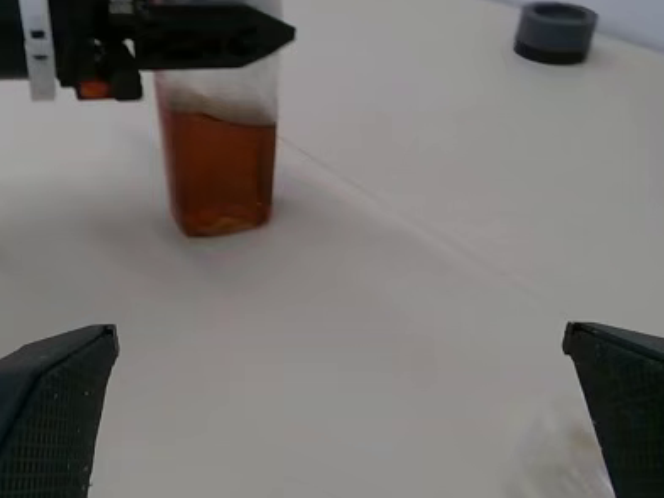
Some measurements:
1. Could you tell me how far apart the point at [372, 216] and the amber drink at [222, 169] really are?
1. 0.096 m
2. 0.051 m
1
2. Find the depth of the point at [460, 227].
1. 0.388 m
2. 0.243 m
1
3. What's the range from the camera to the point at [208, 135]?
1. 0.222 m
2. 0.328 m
2
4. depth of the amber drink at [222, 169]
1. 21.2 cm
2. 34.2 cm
2
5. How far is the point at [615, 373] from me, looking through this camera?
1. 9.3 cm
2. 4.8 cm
1
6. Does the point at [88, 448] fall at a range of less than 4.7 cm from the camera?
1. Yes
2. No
2
